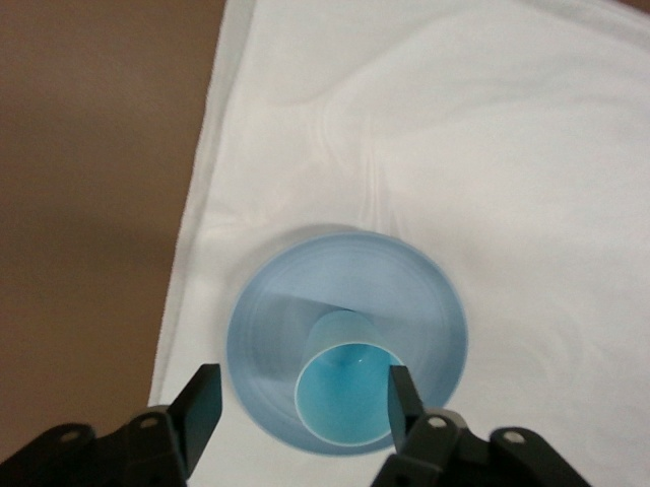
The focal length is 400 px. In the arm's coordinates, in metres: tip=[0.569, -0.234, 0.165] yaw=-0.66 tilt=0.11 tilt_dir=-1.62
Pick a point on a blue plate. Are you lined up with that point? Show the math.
Blue plate: pixel (274, 326)
Where the gripper would land: (302, 289)
Error right in the image ≈ -0.025 m
Error up in the image ≈ -0.030 m
Image right, in the arm's axes = (cos(yaw), sin(yaw)) = (cos(-0.66), sin(-0.66)) = (0.790, -0.613)
Image up, in the arm's axes = (-sin(yaw), cos(yaw)) = (0.613, 0.790)
Move = error right × image right + error up × image up = -0.025 × (0.790, -0.613) + (-0.030) × (0.613, 0.790) = (-0.038, -0.008) m
Goal = tip + move = (0.569, -0.234) + (-0.038, -0.008) = (0.531, -0.242) m
Distance to move = √((-0.038)² + (-0.008)²) = 0.039 m
Lined up (within 0.02 m)? 0.039 ≥ 0.02, so no
